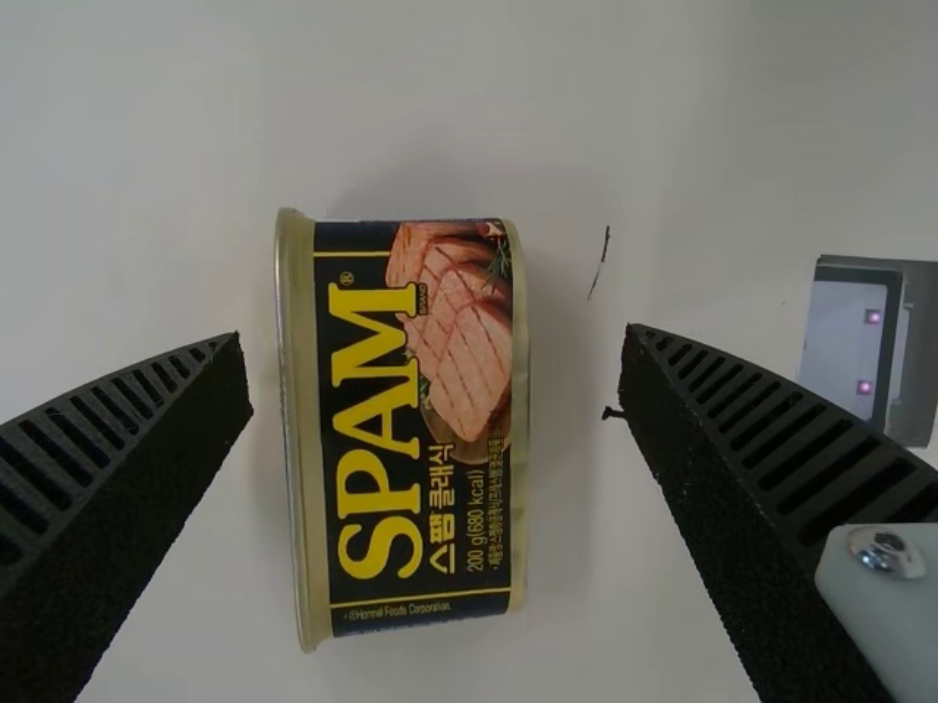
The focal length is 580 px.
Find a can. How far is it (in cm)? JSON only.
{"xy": [402, 315], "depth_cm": 11.7}
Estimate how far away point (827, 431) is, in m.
0.080
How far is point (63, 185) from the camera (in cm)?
15.3
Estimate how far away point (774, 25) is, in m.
0.166
